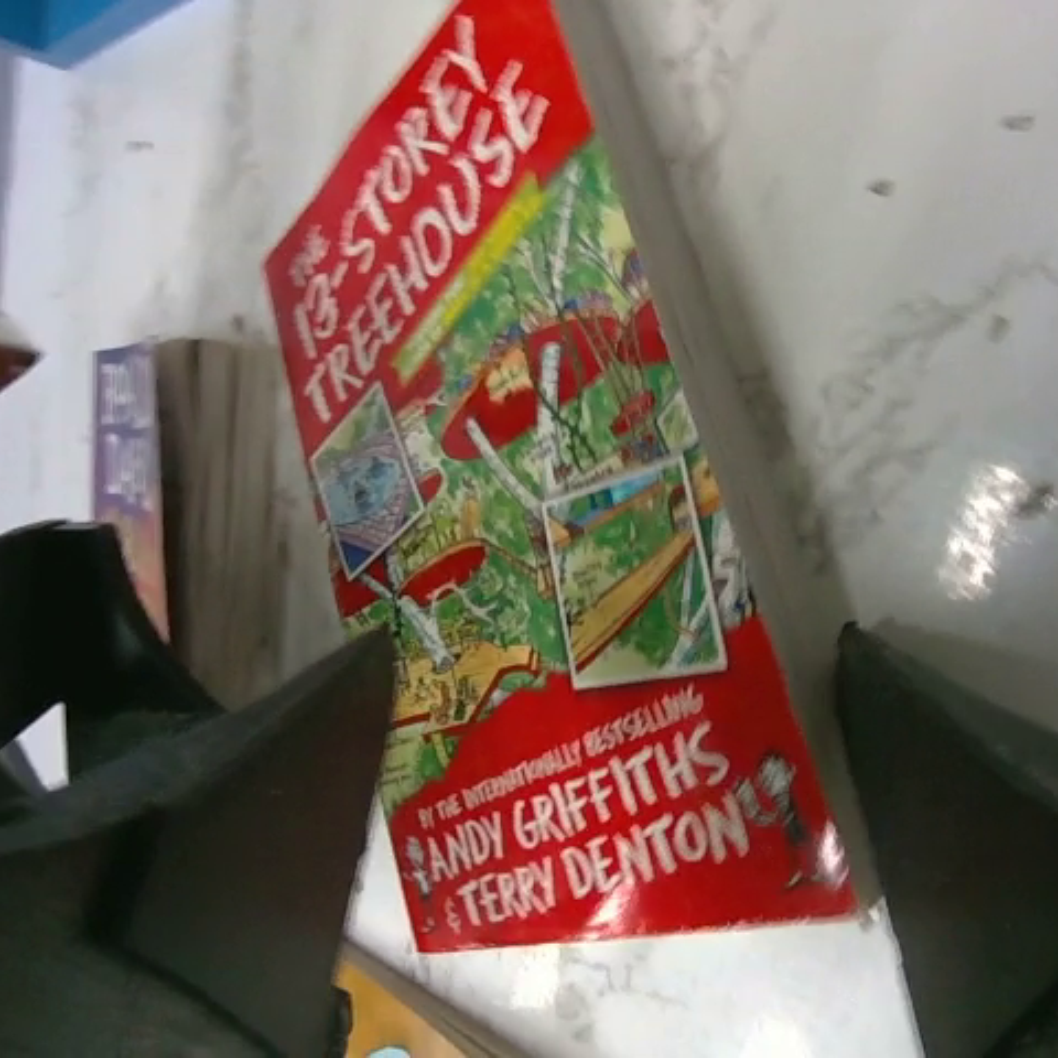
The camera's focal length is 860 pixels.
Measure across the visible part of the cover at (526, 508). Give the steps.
Physical size ≈ 19.4 cm
Endpoints: (411, 69), (638, 932)
Apparent size = √((638 − 411)² + (932 − 69)²) = 892 px
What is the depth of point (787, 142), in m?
0.160
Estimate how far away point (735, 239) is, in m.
0.168
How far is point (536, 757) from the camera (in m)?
0.181
